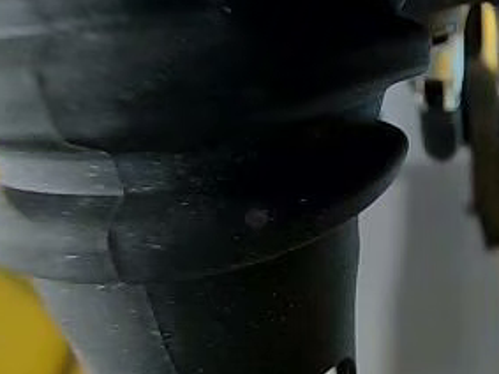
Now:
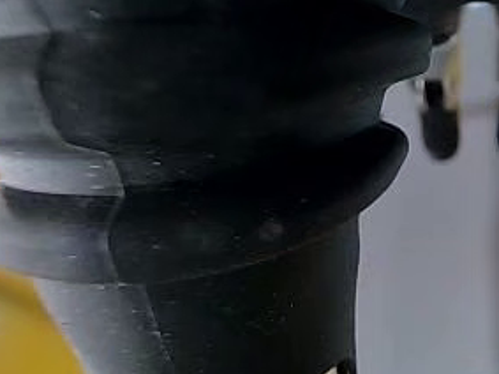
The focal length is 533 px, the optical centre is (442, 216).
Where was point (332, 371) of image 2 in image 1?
on the gripper
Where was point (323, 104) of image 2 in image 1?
on the gripper
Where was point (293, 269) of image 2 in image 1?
on the gripper
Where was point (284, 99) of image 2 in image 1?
on the gripper
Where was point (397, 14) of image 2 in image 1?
on the gripper
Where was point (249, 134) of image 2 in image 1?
on the gripper
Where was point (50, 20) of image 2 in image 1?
on the gripper
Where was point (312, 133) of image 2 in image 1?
on the gripper
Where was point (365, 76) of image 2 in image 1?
on the gripper
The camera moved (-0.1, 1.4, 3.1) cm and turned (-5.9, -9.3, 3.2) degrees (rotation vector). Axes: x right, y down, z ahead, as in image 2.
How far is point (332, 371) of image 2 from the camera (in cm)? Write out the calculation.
Match in image 1: it moves with the camera, so can't triangulate
Estimated depth ≈ 8.7 cm
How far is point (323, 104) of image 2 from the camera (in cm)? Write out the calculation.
Match in image 1: it moves with the camera, so can't triangulate
Estimated depth ≈ 6.1 cm
